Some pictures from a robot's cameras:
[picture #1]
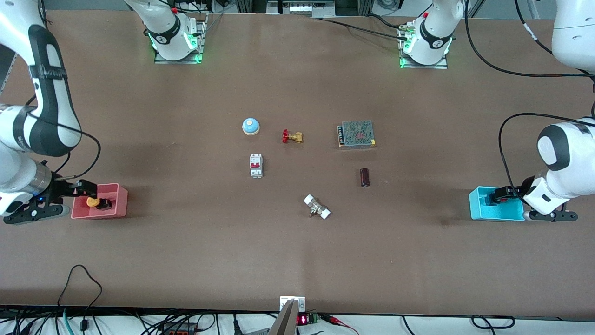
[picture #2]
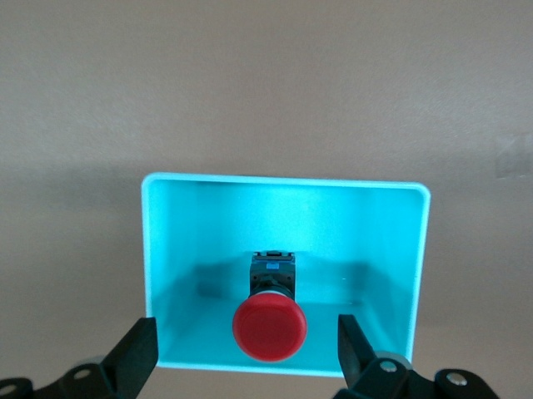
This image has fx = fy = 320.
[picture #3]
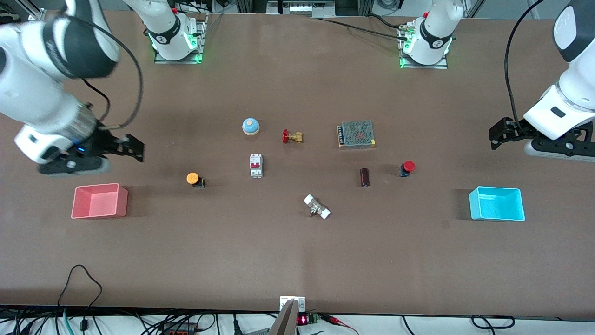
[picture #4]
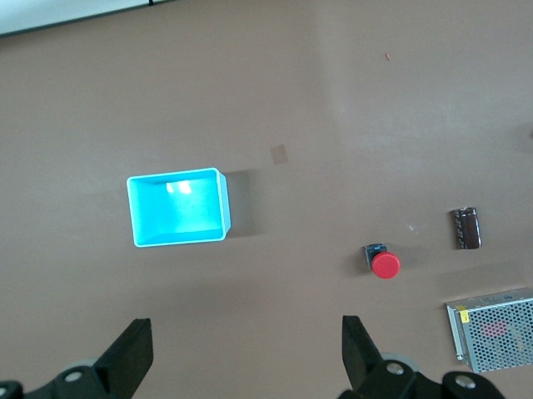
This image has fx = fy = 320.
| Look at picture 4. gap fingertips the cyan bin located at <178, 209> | 42.0 cm |
